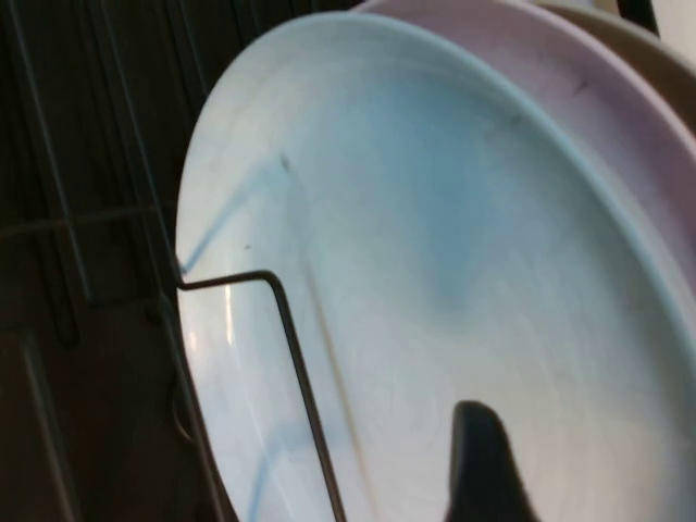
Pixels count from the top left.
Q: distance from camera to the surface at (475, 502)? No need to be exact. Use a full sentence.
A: From the viewpoint of this photo, the surface at (475, 502) is 8 cm away.
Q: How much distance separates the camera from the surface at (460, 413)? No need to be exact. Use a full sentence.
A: The surface at (460, 413) lies at roughly 11 cm from the camera.
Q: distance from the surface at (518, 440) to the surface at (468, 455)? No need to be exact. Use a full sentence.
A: As the crow flies, the surface at (518, 440) to the surface at (468, 455) is 7 cm.
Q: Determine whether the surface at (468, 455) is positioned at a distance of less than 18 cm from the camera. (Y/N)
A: Y
